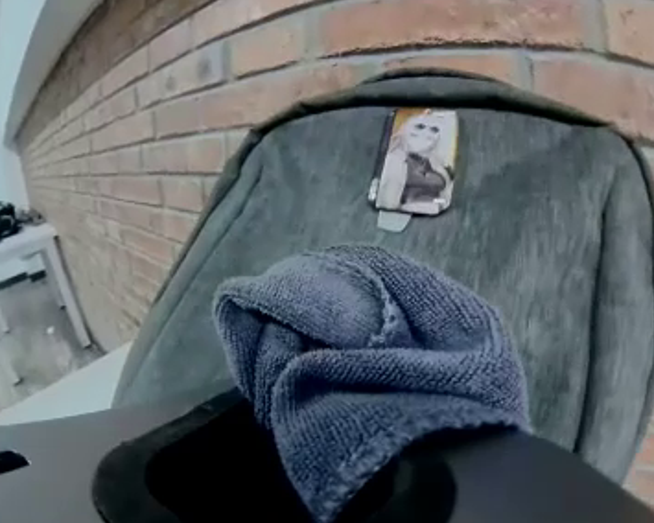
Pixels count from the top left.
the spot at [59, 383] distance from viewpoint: 31.9 centimetres
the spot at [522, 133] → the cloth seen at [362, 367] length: 14.6 centimetres
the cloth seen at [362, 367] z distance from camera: 8.1 centimetres
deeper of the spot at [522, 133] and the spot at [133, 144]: the spot at [133, 144]
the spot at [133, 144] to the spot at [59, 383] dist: 45.8 centimetres
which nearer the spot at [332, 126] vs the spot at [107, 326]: the spot at [332, 126]
